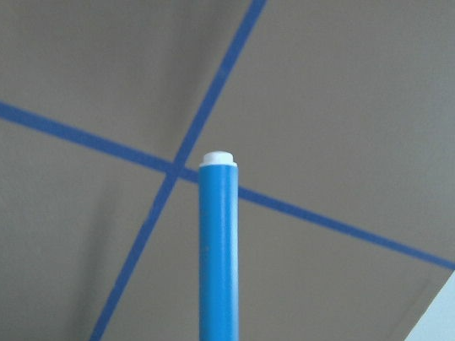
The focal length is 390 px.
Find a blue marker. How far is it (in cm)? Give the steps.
Location: (219, 327)
Edges: (199, 278), (237, 278)
Size in pixels = 237 − 199 = 38 px
Physical size ≈ 1.4 cm
Depth = focal length × physical size / size in pixels = 390 × 1.4 / 38 = 14.4 cm
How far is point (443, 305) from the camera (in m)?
0.48
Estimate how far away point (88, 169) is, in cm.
27.0
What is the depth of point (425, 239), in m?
0.43
